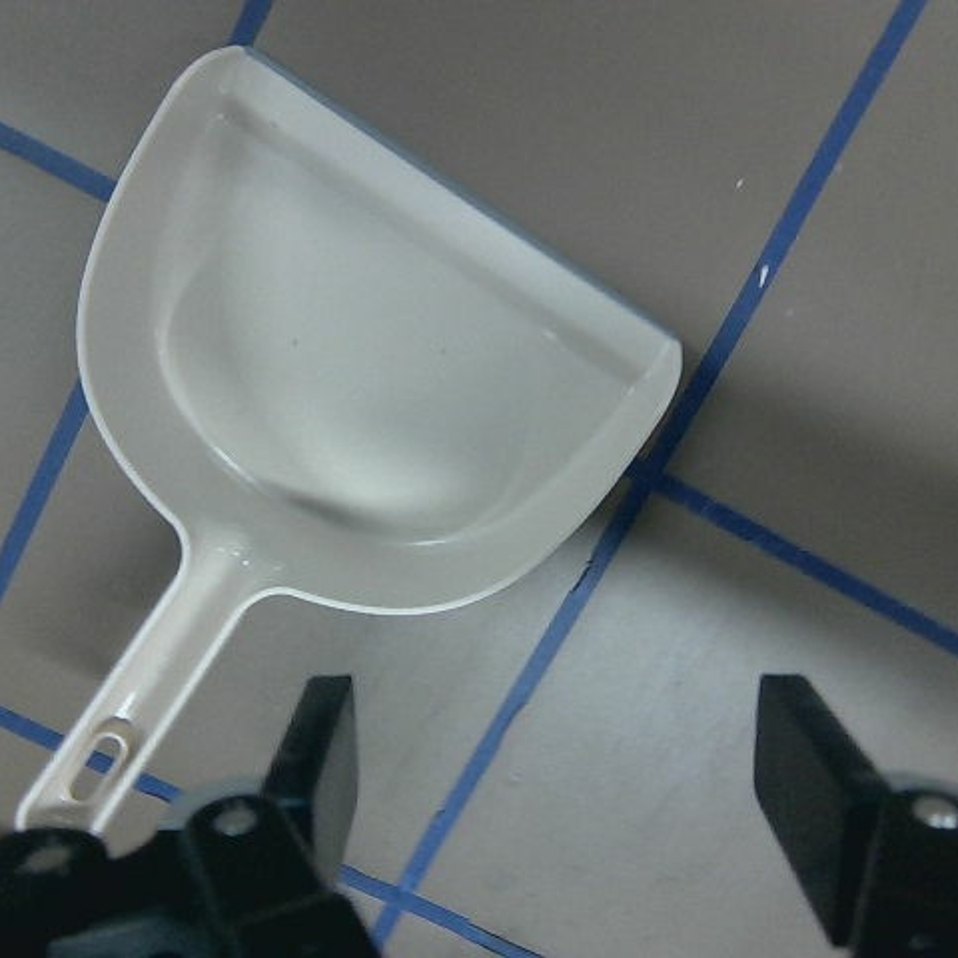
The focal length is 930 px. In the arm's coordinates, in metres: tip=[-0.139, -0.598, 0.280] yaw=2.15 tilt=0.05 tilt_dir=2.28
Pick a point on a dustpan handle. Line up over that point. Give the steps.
Dustpan handle: pixel (168, 657)
Spot straight below the gripper: (505, 447)
Gap right in the image: about -0.130 m
Gap up in the image: about -0.064 m
Image right, in the arm's axes = (cos(yaw), sin(yaw)) = (cos(2.15), sin(2.15)) = (-0.547, 0.837)
Image up, in the arm's axes = (-sin(yaw), cos(yaw)) = (-0.837, -0.547)
Move = gap right * image right + gap up * image up = -0.130 * (-0.547, 0.837) + (-0.064) * (-0.837, -0.547) = (0.125, -0.074) m
New position = tip + move = (-0.139, -0.598) + (0.125, -0.074) = (-0.014, -0.672) m
Distance to move = sqrt(0.125^2 + (-0.074)^2) = 0.145 m
Lined up already (within 0.02 m)? 0.145 >= 0.02, so no
